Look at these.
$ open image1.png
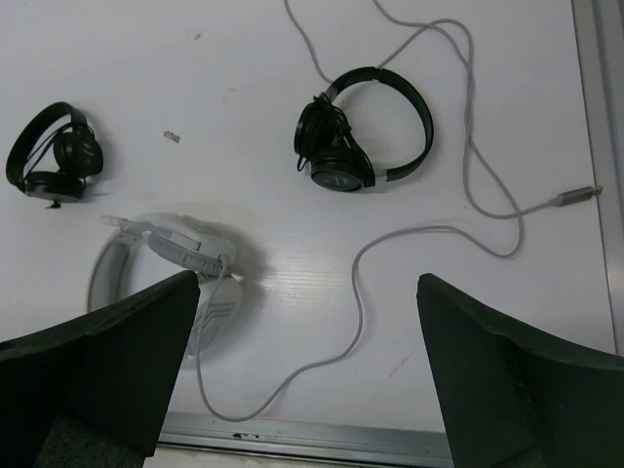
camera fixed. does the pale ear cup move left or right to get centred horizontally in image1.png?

right

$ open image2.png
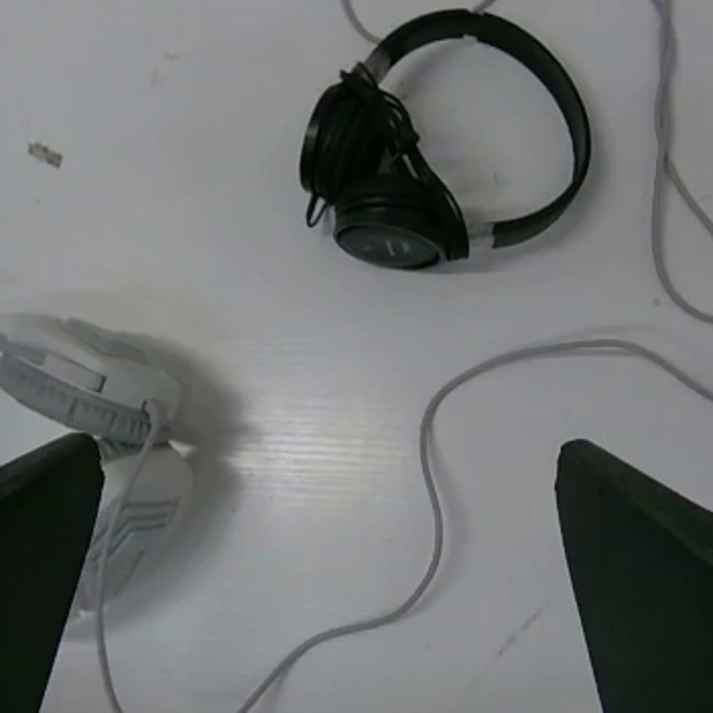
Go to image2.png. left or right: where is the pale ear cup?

left

